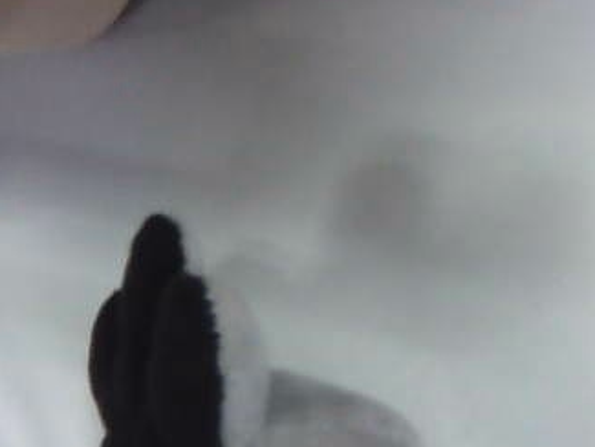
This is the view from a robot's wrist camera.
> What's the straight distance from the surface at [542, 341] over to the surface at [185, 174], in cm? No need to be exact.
~8 centimeters
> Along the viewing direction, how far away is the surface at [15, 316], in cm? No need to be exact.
Roughly 19 centimeters from the viewpoint.
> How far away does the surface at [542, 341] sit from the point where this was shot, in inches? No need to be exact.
Roughly 6 inches.
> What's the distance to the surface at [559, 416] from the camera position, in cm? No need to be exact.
Roughly 15 centimeters from the viewpoint.
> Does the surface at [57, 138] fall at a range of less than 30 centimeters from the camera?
Yes.
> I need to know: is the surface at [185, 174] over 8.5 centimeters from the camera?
Yes.
